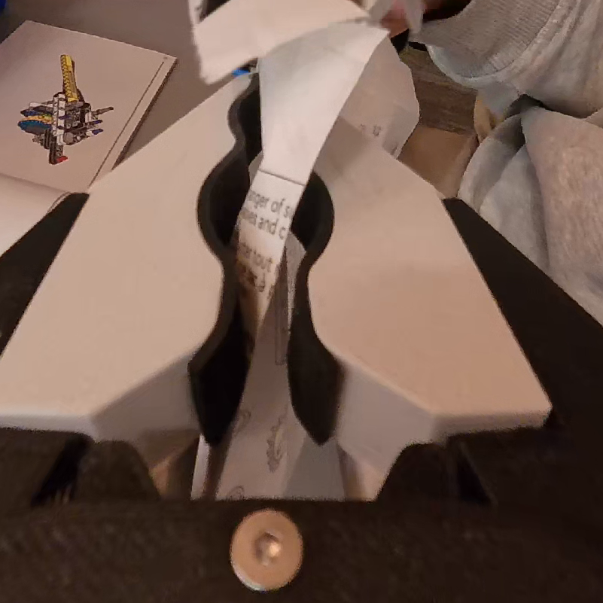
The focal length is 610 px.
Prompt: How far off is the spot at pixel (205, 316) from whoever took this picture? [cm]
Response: 7.8cm.

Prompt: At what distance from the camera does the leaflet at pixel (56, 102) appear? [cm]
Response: 39.1cm.

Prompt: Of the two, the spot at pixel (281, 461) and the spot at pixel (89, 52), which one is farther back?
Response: The spot at pixel (89, 52).

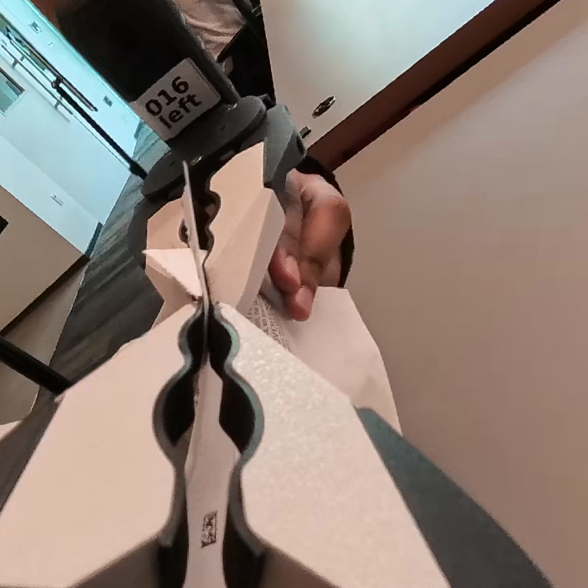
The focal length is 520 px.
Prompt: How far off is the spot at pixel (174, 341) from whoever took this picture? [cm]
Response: 10.9cm.

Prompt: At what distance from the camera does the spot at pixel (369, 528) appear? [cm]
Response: 7.1cm.

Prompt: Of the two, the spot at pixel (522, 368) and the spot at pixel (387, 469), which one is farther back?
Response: The spot at pixel (522, 368).

